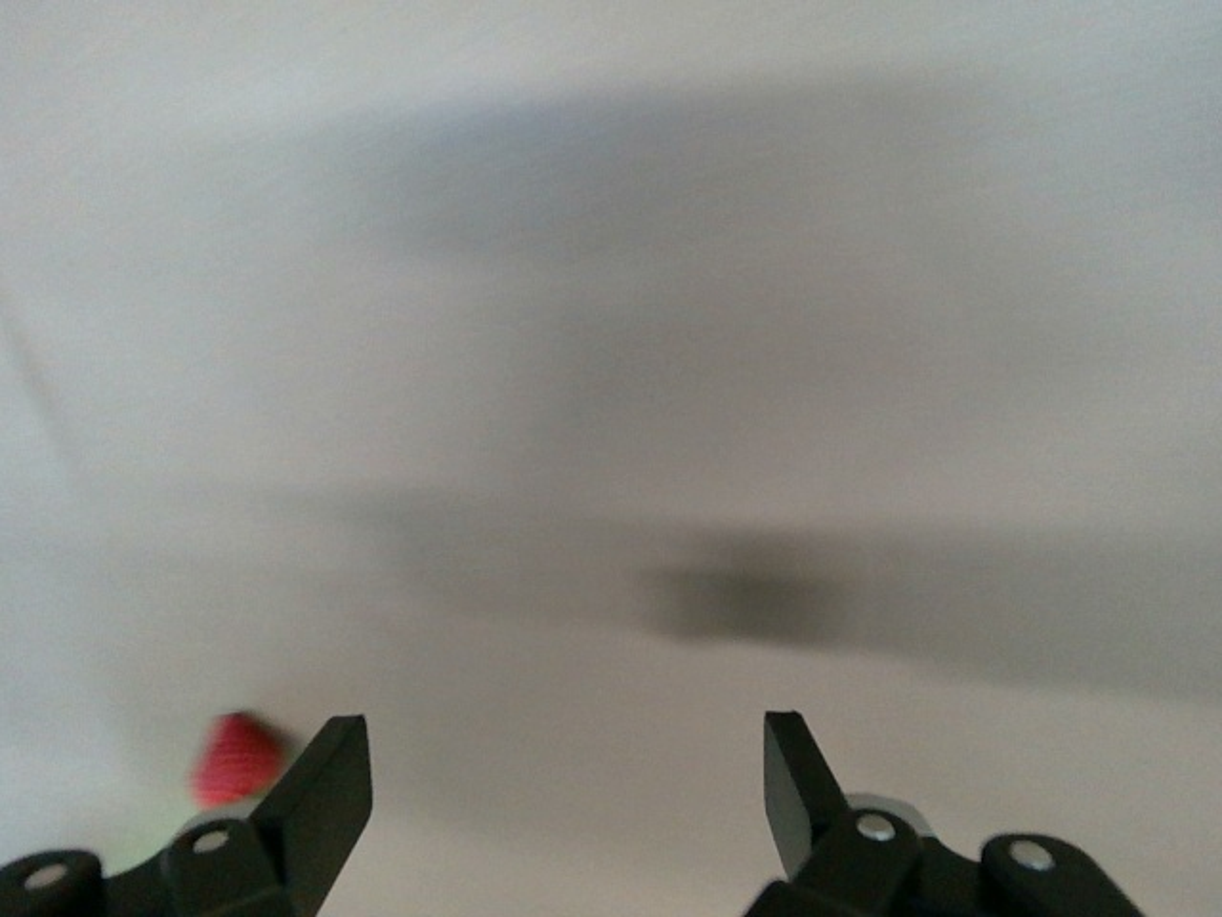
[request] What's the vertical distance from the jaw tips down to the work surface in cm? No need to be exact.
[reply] The tips are 5 centimetres up.
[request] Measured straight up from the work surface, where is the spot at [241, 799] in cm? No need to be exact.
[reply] It's 2 centimetres up.
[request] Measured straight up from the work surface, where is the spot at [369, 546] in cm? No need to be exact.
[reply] Its height is 0 centimetres.
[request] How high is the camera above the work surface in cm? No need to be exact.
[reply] The camera is at 16 centimetres.
